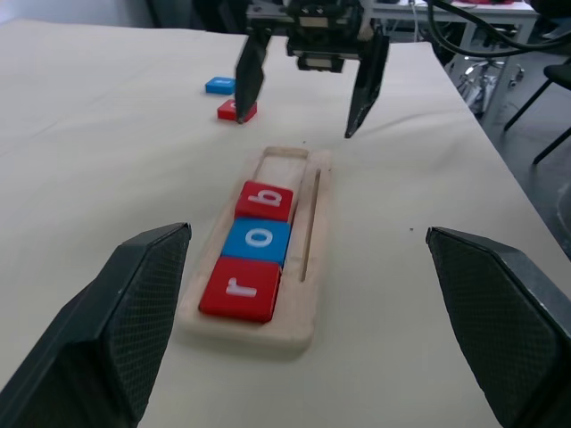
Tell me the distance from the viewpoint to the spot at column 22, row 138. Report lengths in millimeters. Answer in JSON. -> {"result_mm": 302}
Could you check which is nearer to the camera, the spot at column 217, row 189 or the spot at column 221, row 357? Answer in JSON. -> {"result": "spot at column 221, row 357"}
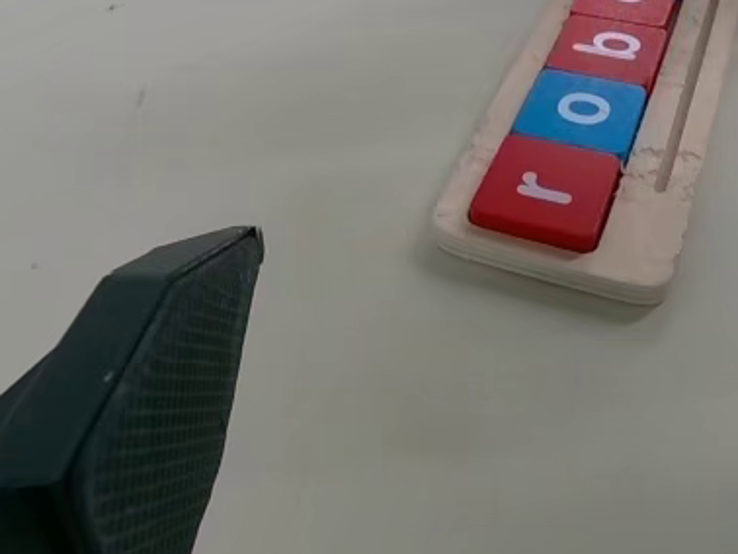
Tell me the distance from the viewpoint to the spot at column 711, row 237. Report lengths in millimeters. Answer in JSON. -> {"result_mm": 175}
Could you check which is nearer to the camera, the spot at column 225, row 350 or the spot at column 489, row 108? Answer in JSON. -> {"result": "spot at column 225, row 350"}
